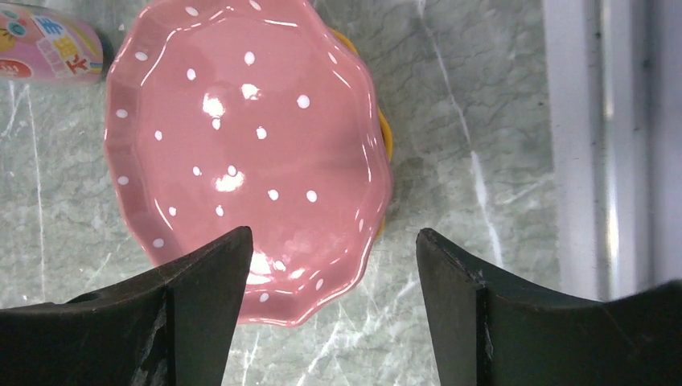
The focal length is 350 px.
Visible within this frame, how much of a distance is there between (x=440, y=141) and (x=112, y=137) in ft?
0.693

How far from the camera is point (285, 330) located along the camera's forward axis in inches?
10.32

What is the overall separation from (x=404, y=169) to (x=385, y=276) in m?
0.072

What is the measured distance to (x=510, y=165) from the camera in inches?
7.51

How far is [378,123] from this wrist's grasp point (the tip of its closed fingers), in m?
0.054

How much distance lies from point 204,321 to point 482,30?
18.3 centimetres

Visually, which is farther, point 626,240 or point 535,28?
point 626,240

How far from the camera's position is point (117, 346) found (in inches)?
2.48

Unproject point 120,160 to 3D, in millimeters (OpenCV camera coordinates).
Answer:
(-154, -21, 235)

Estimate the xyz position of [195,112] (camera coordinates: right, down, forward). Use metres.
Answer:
(-0.093, -0.048, 0.213)

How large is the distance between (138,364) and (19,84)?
34.4cm

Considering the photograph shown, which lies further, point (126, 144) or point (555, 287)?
point (126, 144)

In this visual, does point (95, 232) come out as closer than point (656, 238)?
No

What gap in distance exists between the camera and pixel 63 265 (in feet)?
1.063

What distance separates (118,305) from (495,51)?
19.2 centimetres

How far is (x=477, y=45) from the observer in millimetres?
183

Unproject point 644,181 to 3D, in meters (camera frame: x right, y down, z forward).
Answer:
(0.164, -0.006, 0.190)

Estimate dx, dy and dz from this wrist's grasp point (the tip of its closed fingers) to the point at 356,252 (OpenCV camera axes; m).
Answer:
(0.011, 0.013, 0.031)

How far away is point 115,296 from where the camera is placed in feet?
0.245

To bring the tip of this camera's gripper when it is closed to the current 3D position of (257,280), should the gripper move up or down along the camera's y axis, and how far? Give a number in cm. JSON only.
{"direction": "down", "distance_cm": 3.8}

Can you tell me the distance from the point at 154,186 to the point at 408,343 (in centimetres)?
20.3

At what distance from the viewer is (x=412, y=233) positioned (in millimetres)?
216

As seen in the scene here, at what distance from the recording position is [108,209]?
290 millimetres

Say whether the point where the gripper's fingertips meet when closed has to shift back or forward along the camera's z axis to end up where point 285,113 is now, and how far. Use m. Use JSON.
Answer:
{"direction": "forward", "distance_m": 0.039}

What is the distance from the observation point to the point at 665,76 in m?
0.174

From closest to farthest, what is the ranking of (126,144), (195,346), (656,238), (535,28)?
(195,346) < (535,28) < (656,238) < (126,144)

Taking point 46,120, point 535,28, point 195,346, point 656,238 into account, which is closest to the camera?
point 195,346
